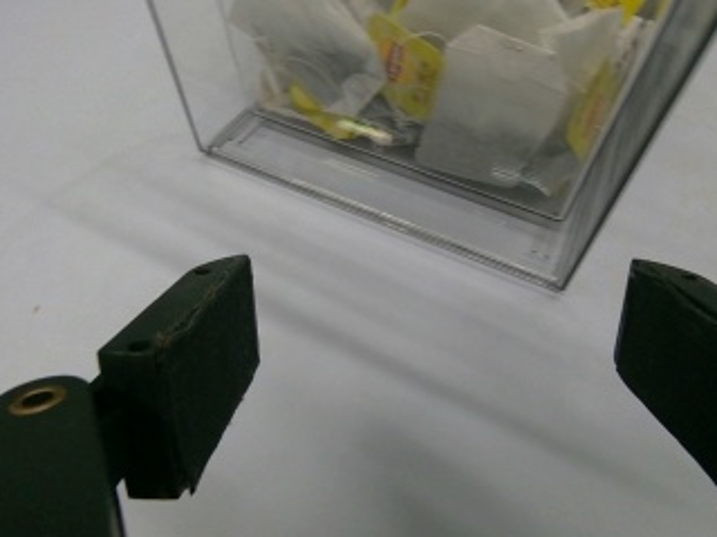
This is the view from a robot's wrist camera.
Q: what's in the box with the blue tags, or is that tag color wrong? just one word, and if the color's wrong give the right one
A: yellow
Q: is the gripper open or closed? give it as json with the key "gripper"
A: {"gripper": "open"}
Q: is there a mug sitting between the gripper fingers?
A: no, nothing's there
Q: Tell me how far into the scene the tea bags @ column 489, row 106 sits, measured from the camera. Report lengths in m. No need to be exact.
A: approximately 0.15 m
